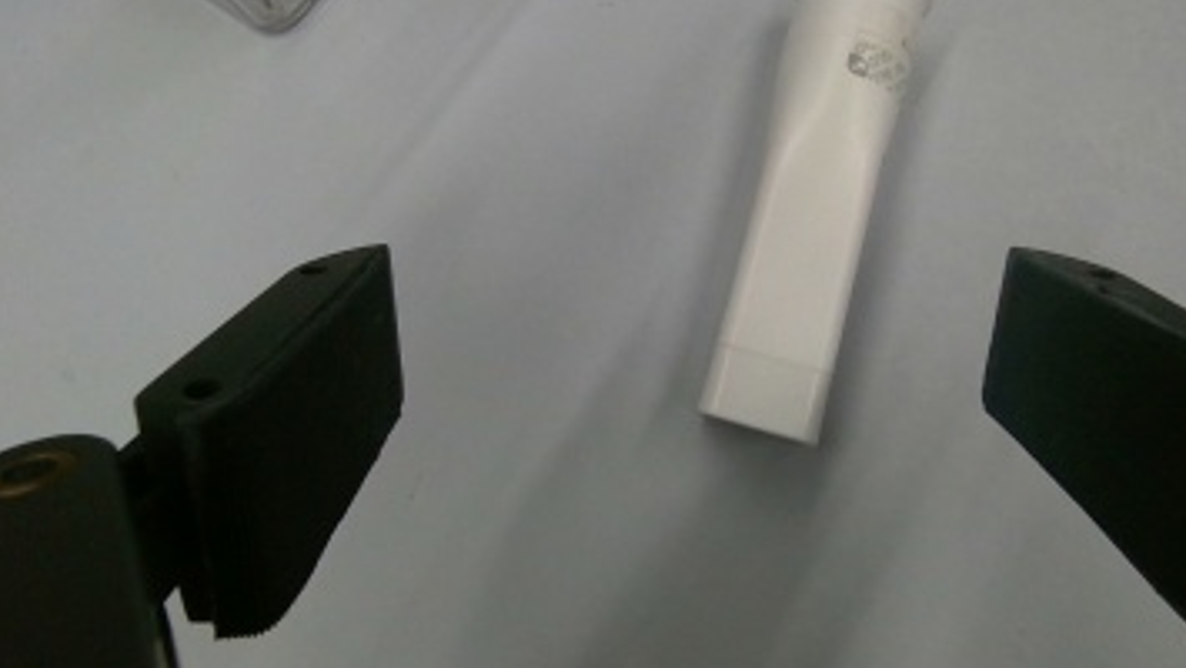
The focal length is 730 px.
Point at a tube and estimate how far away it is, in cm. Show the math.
Position in the image: (820, 188)
Opposite edges: (764, 174), (870, 202)
Size in pixels = √((870 − 764)² + (202 − 174)²) = 110 px
Physical size ≈ 2.0 cm
Depth = focal length × physical size ÷ size in pixels = 730 × 2.0 ÷ 110 = 13.3 cm
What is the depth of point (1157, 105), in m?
0.148
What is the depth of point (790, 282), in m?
0.132
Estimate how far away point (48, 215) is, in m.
0.161
